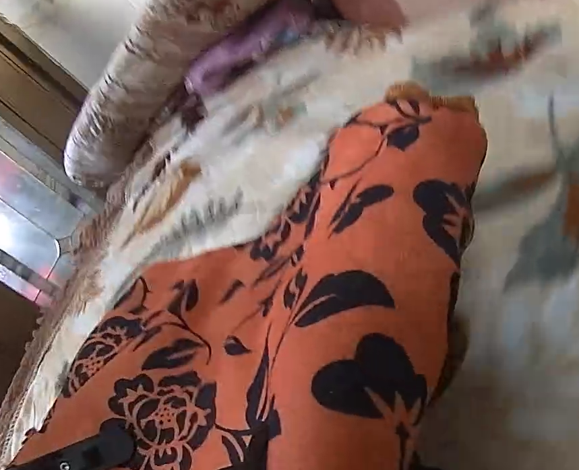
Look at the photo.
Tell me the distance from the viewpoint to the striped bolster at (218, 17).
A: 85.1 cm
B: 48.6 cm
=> B: 48.6 cm
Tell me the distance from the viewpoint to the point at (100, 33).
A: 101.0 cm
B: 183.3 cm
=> A: 101.0 cm
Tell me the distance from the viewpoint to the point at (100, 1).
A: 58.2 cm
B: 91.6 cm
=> B: 91.6 cm
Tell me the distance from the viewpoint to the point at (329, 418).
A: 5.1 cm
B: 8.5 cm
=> B: 8.5 cm
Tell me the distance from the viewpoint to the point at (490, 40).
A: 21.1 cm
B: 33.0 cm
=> B: 33.0 cm
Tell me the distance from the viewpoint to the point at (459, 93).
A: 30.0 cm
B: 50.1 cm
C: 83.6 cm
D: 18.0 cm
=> A: 30.0 cm
